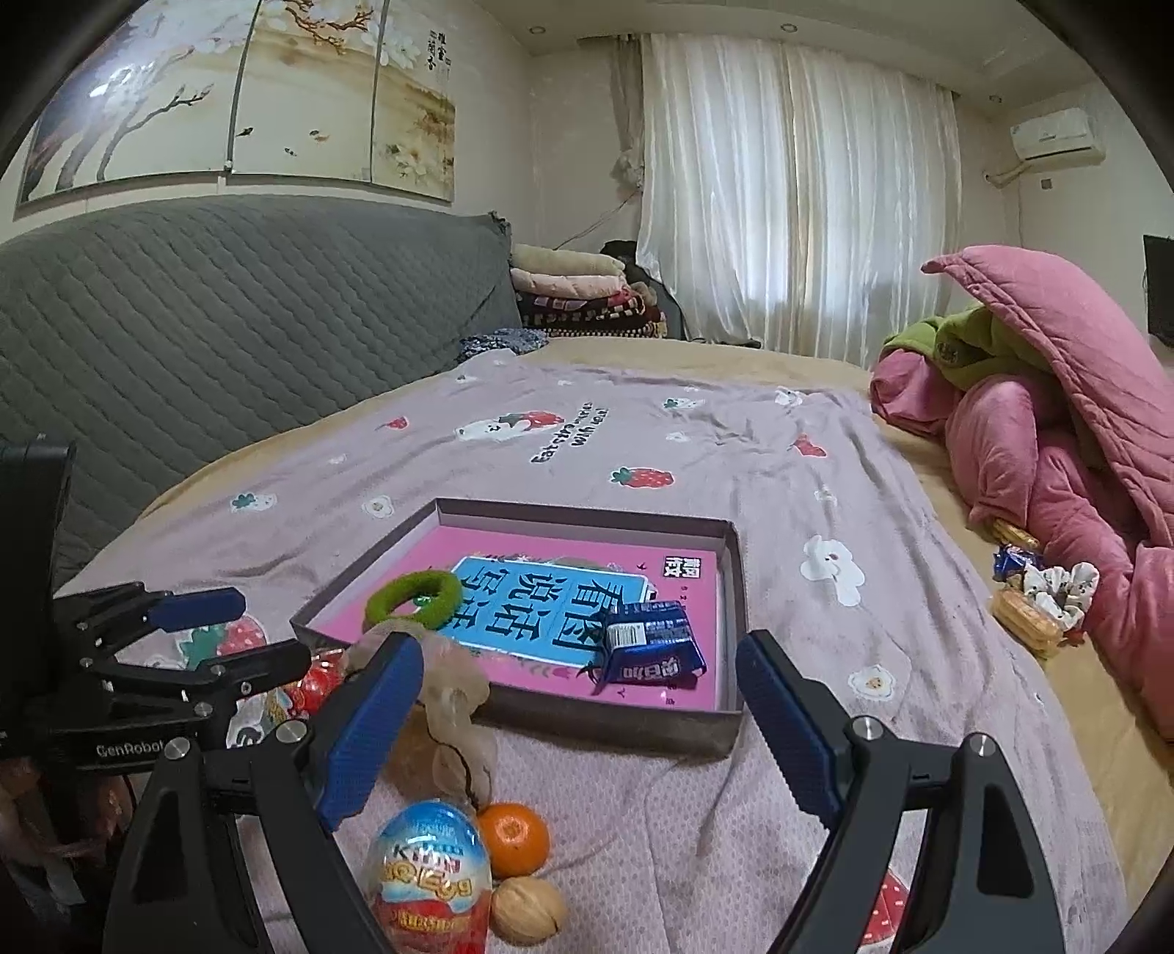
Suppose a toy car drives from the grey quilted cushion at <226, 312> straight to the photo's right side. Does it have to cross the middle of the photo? yes
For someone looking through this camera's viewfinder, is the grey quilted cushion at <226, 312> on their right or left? left
